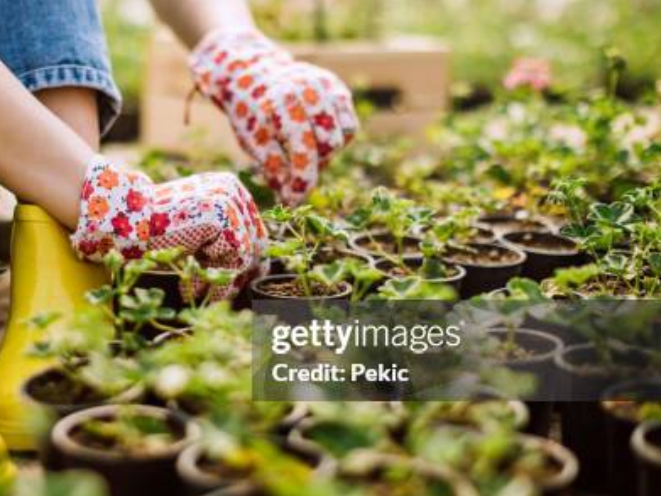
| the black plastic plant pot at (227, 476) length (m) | 0.1 |
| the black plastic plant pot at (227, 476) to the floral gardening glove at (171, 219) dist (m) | 0.3 |
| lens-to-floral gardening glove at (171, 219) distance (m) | 1.5 |
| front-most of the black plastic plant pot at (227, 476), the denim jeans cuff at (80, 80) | black plastic plant pot |
